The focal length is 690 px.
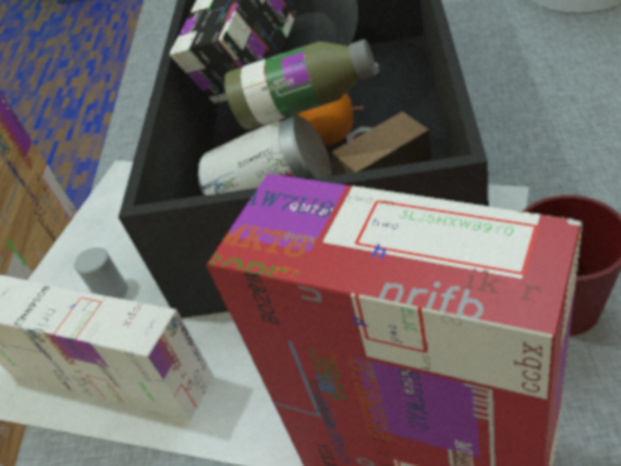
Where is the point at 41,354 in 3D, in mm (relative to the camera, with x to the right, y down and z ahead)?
(-192, 87, 515)

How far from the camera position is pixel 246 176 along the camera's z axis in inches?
22.68

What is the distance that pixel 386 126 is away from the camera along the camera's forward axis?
24.84 inches

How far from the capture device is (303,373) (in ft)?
1.170

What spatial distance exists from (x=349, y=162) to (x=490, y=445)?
325 millimetres

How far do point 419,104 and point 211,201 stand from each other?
310mm

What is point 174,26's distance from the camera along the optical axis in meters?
0.678

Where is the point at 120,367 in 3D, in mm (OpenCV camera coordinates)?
(-128, 91, 480)

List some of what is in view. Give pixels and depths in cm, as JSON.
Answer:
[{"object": "box", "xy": [237, 20], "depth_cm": 60.8}, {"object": "bottle", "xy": [297, 81], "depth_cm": 55.4}]

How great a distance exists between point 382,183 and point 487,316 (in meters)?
0.221

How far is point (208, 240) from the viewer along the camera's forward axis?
0.512 metres

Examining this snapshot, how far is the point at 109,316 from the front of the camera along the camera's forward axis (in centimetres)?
48.0

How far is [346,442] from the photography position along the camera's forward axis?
0.401m

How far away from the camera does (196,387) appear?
51.0 cm
